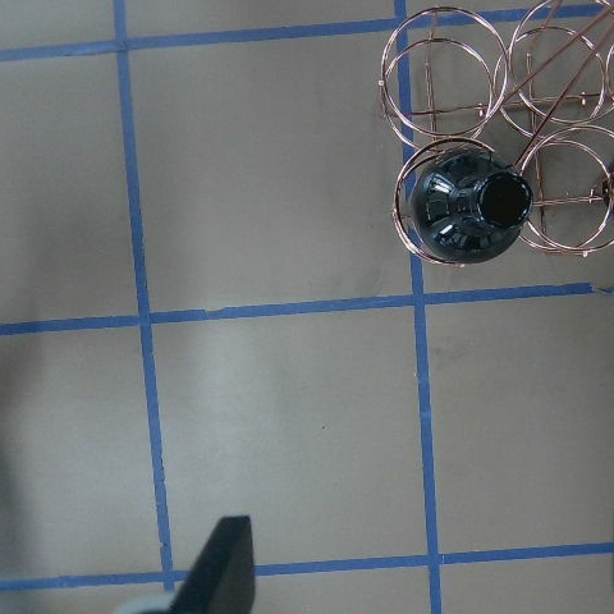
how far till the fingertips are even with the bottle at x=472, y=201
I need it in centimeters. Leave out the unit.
12.2

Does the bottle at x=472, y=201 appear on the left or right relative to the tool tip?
right

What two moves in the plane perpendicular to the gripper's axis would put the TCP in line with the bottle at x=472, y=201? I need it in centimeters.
2.8 right and 9.7 up

